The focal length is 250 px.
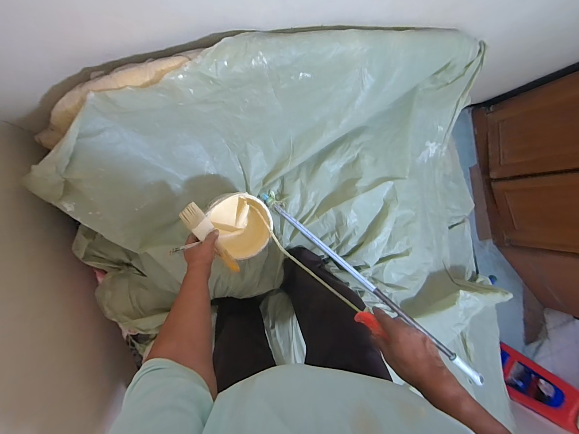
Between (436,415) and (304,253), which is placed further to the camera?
(304,253)

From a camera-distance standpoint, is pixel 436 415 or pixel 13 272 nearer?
pixel 436 415

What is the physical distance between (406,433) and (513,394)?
2320mm

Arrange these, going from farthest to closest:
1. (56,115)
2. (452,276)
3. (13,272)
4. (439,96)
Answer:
(452,276), (439,96), (13,272), (56,115)

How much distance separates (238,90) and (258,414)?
619mm

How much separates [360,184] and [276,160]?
276 millimetres

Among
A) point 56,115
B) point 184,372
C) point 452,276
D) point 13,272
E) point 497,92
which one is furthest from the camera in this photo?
point 497,92

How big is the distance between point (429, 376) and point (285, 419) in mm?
251

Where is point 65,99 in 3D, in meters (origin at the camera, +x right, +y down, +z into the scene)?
(-0.497, -0.260, 0.551)

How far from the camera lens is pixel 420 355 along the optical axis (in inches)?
15.51

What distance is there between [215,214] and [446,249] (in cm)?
106.4

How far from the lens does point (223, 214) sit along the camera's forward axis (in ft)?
2.493

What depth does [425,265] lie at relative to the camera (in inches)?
34.98

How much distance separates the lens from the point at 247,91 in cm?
61.2

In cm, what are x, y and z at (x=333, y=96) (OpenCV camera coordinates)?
(12.2, -33.1, 68.3)

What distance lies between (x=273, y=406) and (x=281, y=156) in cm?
64.1

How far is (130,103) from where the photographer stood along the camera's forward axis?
56.4 centimetres

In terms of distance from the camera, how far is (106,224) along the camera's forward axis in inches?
25.20

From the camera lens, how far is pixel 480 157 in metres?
1.968

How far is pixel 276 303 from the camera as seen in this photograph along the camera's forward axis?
96.2cm

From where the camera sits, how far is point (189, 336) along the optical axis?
0.368 meters

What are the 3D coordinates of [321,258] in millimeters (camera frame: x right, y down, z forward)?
(113, 146, 873)

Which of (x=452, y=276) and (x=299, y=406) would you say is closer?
(x=299, y=406)
